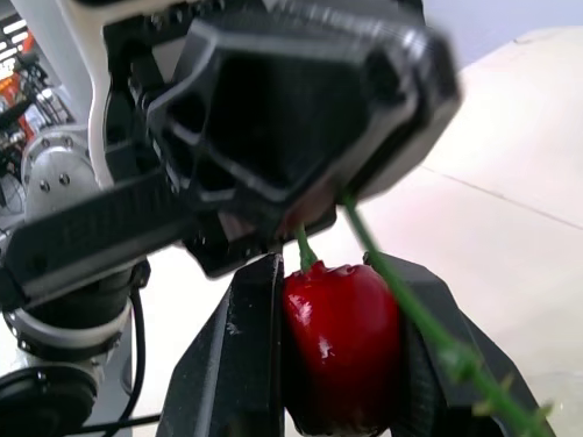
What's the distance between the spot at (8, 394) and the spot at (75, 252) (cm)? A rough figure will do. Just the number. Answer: 19
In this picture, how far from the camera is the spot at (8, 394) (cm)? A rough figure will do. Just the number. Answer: 24
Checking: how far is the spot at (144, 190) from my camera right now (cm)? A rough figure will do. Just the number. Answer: 10
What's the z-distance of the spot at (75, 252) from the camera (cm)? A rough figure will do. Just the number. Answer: 10
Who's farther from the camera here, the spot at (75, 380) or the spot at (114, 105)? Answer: spot at (75, 380)
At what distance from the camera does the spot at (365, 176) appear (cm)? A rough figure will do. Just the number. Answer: 6
